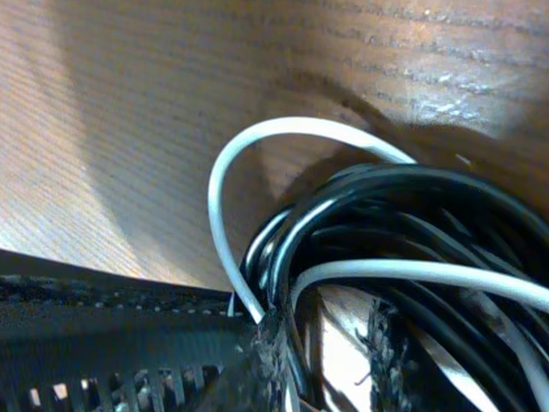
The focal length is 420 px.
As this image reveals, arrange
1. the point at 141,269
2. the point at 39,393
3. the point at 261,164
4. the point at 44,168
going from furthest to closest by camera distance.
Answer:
1. the point at 44,168
2. the point at 141,269
3. the point at 261,164
4. the point at 39,393

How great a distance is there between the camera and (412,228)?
7.7cm

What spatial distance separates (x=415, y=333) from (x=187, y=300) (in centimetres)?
5.4

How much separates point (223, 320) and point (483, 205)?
6.6 cm

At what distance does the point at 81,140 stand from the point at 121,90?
0.118 ft

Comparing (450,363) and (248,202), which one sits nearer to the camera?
(450,363)

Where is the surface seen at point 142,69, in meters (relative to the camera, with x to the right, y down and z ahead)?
(-0.037, -0.038, 0.122)

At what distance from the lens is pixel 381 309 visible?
8.9 centimetres

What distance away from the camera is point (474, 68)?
6.5cm

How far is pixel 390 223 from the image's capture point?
80mm

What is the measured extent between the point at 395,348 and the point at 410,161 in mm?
34

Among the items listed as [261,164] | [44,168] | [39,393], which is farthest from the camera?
[44,168]

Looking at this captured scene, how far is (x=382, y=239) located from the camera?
82mm

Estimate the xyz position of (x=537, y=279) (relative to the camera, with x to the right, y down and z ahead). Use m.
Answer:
(0.043, 0.012, 0.066)

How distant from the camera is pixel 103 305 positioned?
3.81 inches

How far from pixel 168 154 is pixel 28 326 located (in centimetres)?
6.0

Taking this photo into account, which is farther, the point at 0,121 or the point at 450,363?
the point at 0,121

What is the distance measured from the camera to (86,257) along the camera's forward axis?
184 mm

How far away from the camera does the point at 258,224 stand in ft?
0.359

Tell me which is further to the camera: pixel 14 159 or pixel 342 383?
pixel 14 159

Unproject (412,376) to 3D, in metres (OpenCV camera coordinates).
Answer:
(0.021, 0.026, 0.064)

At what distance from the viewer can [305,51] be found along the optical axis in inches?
3.35

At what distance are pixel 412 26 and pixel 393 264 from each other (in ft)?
0.139
